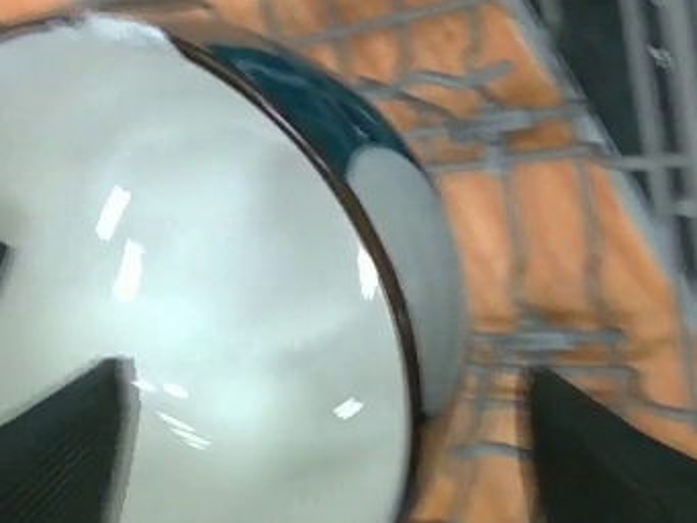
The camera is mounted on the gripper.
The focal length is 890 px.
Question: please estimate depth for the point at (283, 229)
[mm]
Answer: 161 millimeters

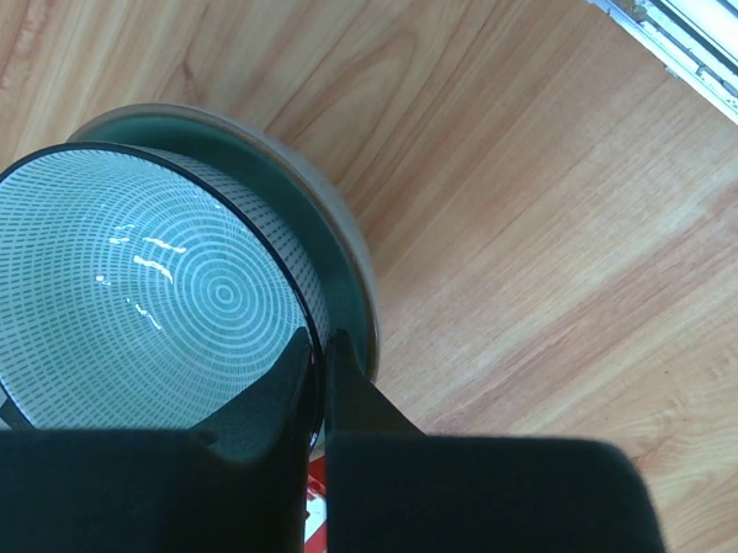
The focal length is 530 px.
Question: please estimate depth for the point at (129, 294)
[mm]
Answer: 174 millimeters

